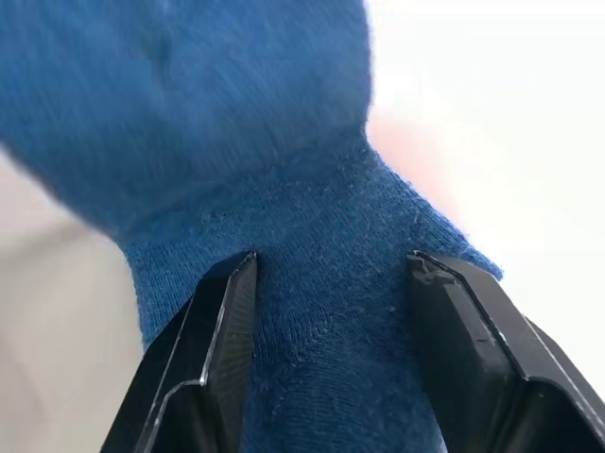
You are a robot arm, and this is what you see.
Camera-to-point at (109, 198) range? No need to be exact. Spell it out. ten centimetres
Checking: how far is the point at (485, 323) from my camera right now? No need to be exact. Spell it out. six centimetres
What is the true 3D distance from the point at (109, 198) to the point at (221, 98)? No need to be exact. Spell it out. four centimetres
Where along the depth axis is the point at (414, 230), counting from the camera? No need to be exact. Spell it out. ten centimetres
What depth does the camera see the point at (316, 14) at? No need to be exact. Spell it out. nine centimetres
